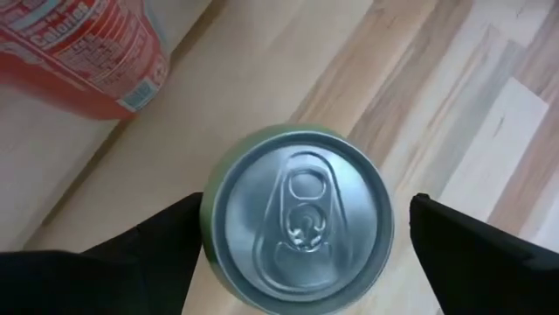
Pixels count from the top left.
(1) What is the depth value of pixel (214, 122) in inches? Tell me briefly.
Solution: In this image, the depth of pixel (214, 122) is roughly 7.9 in.
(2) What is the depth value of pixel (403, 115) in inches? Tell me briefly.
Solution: In this image, the depth of pixel (403, 115) is roughly 8.7 in.
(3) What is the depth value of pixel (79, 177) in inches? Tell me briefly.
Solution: In this image, the depth of pixel (79, 177) is roughly 7.3 in.
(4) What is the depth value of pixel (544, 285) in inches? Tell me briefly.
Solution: In this image, the depth of pixel (544, 285) is roughly 2.3 in.
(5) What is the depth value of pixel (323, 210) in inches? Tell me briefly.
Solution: In this image, the depth of pixel (323, 210) is roughly 3.2 in.
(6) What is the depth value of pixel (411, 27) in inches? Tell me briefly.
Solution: In this image, the depth of pixel (411, 27) is roughly 9.1 in.
